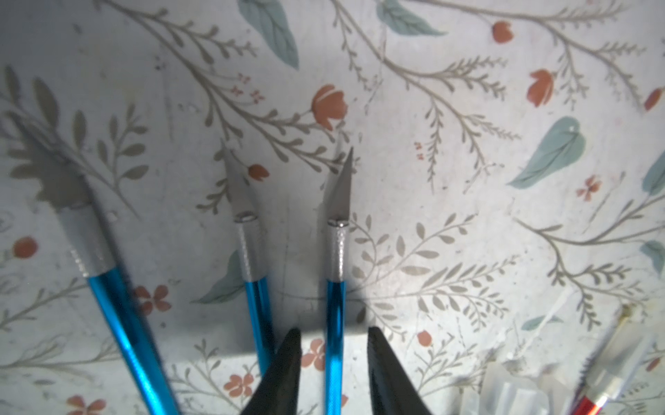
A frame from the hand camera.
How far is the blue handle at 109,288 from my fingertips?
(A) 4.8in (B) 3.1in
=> B
